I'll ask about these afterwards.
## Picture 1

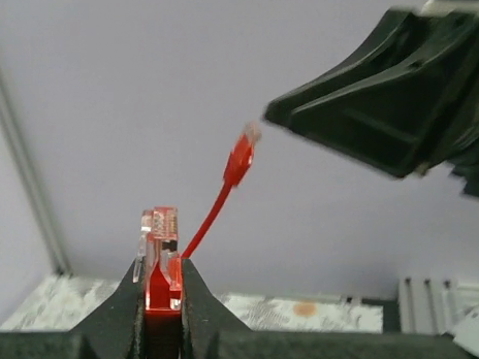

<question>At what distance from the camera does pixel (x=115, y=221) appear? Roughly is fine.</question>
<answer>The depth is 92 cm.</answer>
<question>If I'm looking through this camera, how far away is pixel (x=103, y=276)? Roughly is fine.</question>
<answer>It's about 100 cm away.</answer>
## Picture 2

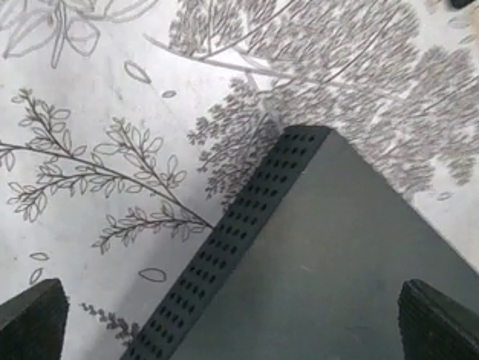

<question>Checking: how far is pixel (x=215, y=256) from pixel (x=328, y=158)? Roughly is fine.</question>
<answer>Estimated: 4 cm.</answer>
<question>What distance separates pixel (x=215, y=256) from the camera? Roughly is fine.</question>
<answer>Somewhere near 19 cm.</answer>
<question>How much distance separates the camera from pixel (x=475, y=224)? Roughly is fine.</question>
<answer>Approximately 25 cm.</answer>
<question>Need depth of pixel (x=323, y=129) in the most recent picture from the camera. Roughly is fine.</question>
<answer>About 19 cm from the camera.</answer>
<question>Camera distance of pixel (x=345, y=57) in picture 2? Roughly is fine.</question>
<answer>Around 22 cm.</answer>
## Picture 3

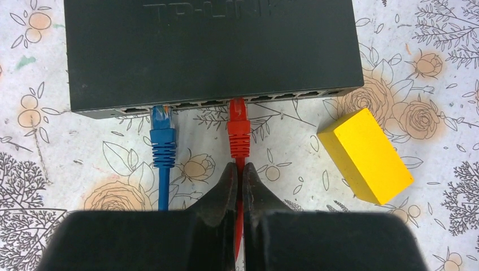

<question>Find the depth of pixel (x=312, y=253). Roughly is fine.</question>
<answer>Around 3 cm.</answer>
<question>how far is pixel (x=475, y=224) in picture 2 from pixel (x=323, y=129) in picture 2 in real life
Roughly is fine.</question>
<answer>It comes to 9 cm.</answer>
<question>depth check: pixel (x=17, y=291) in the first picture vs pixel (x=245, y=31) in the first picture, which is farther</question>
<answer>My answer is pixel (x=17, y=291) in the first picture.</answer>
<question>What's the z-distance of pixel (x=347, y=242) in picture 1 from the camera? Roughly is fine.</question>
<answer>82 cm.</answer>
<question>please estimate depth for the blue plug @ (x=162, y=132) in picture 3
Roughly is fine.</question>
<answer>I'd say 13 cm.</answer>
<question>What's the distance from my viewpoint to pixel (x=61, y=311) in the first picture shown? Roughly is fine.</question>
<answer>I'd say 84 cm.</answer>
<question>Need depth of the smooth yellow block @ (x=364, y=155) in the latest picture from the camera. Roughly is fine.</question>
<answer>Somewhere near 13 cm.</answer>
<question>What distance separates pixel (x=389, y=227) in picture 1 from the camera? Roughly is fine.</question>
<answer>Depth: 79 cm.</answer>
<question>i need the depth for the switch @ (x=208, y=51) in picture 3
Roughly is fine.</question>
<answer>The camera is 13 cm from the switch @ (x=208, y=51) in picture 3.</answer>
